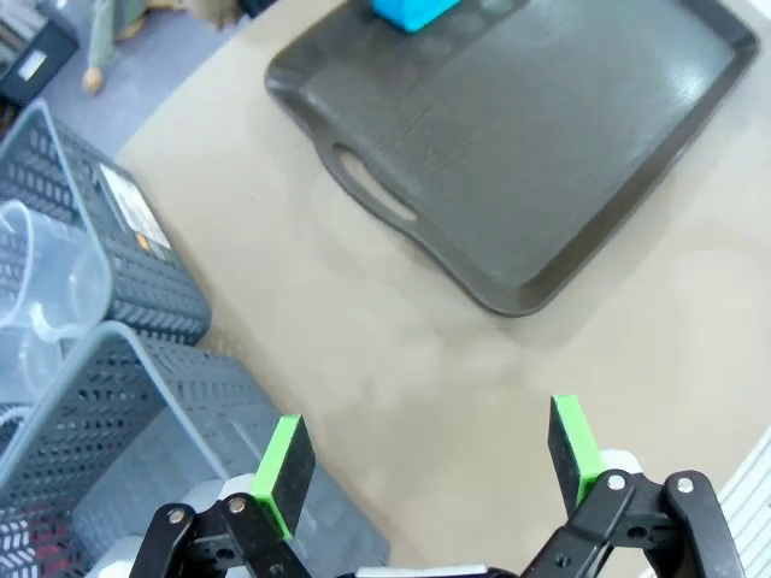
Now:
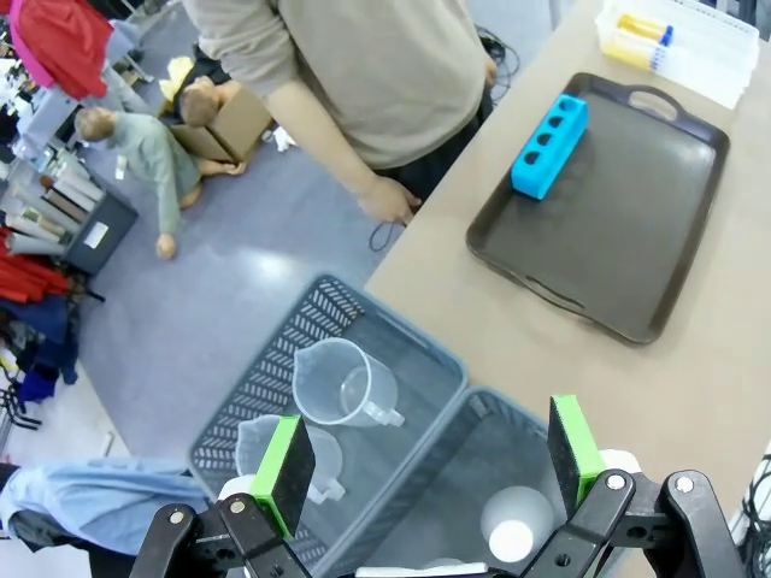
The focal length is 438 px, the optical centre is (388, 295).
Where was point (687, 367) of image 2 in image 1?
[581, 378]
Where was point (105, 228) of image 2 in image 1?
[39, 60]
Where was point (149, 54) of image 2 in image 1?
out of view
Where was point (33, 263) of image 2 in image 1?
out of view
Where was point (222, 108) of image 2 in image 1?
out of view
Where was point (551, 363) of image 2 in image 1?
[337, 298]
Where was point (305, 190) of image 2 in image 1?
hidden
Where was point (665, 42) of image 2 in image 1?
out of view
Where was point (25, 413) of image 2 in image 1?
out of view
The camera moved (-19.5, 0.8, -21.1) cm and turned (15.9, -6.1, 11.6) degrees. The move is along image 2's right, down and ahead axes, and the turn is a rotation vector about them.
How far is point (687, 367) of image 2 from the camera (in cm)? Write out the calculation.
Same point in image 1: (581, 378)
Lens distortion: too large to triangulate
Depth by eye ≈ 44.9 cm
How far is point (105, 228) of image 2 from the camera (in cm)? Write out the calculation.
Same point in image 1: (39, 60)
Lens distortion: too large to triangulate
Depth by eye ≈ 223.9 cm
